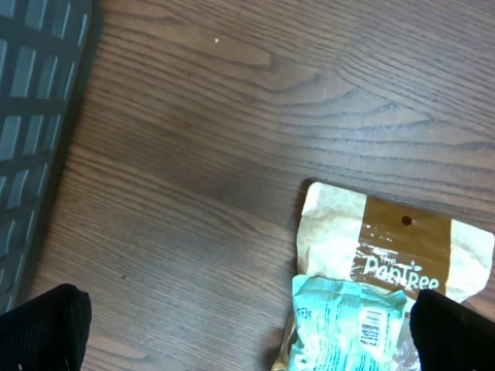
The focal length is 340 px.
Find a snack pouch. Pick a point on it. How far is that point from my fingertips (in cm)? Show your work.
Where the fingertips would meet: at (242, 305), depth ≈ 9.5 cm
Snack pouch: at (351, 315), depth ≈ 23.5 cm
Forward = object depth − fingertip depth = 23.5 − 9.5 = 14.0 cm
Right of the fingertips ≈ 7.5 cm
Down from the fingertips ≈ 5.7 cm
Distance = √(forward² + right² + down²) = √(14.0² + 7.5² + 5.7²) = 16.9 cm
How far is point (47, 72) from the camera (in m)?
0.206
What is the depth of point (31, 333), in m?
0.074
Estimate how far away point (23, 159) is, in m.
0.211
